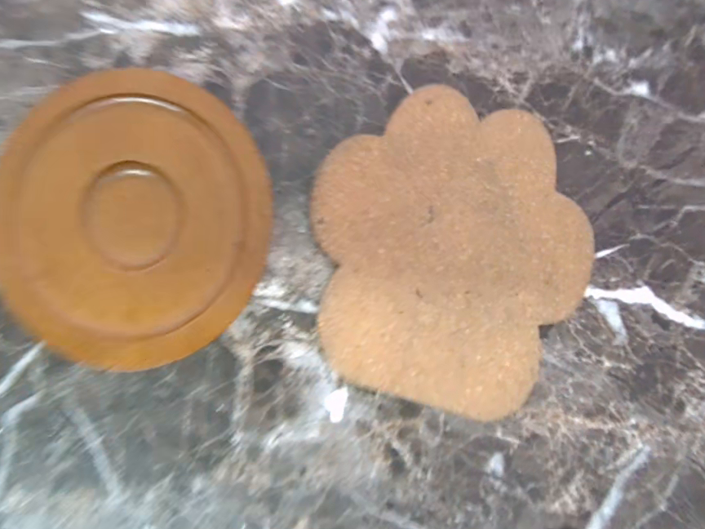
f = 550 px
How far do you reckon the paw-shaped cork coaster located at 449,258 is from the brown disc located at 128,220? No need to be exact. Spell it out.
One hundred twenty-eight millimetres.

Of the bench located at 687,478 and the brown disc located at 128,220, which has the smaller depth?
The brown disc.

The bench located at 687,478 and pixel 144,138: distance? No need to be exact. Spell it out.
Two hundred fifty-five millimetres.

